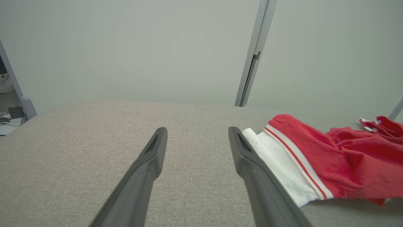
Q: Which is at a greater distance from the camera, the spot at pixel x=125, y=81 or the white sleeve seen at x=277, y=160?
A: The spot at pixel x=125, y=81.
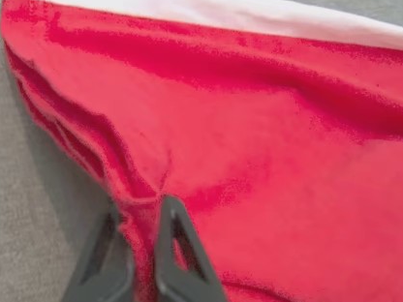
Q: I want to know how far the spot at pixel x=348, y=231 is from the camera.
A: Around 16.0cm.
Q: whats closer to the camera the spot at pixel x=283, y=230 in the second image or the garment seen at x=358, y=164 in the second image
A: The spot at pixel x=283, y=230 in the second image.
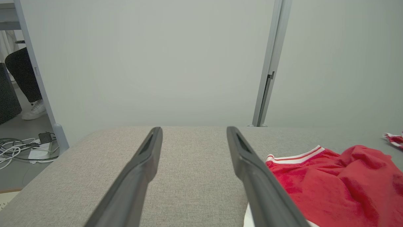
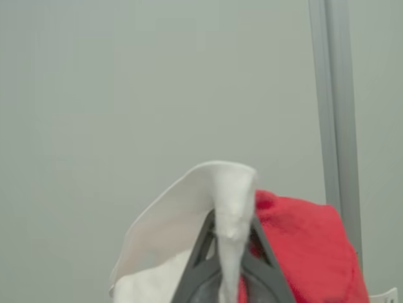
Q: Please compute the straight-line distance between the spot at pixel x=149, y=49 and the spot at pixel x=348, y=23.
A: Around 31.5cm.
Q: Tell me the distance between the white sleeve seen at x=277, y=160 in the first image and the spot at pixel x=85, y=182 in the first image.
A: Around 27.6cm.
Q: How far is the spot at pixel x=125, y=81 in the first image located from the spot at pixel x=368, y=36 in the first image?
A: Around 113.4cm.
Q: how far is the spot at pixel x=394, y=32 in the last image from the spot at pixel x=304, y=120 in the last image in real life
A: Around 22.0cm.
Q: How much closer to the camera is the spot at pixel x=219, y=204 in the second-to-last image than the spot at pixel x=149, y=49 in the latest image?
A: 22.5cm.
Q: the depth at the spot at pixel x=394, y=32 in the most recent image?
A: Around 52.1cm.
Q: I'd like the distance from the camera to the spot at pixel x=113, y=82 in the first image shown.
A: Around 65.9cm.
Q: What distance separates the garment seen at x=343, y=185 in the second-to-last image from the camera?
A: Around 23.4cm.
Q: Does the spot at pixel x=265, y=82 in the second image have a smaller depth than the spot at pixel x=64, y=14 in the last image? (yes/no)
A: Yes.
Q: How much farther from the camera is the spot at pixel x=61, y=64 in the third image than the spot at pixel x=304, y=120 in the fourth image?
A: 12.5cm.
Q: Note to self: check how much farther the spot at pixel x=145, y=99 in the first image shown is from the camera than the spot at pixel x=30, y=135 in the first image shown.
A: Around 44.2cm.
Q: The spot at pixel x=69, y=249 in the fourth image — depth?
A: Around 47.6cm.
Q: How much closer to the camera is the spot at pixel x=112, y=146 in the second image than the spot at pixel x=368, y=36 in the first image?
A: 54.2cm.
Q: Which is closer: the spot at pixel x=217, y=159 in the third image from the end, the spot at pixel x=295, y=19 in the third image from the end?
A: The spot at pixel x=217, y=159 in the third image from the end.
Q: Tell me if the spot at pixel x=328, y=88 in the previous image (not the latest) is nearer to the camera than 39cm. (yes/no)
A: No.
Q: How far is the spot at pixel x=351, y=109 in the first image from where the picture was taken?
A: Around 89.4cm.
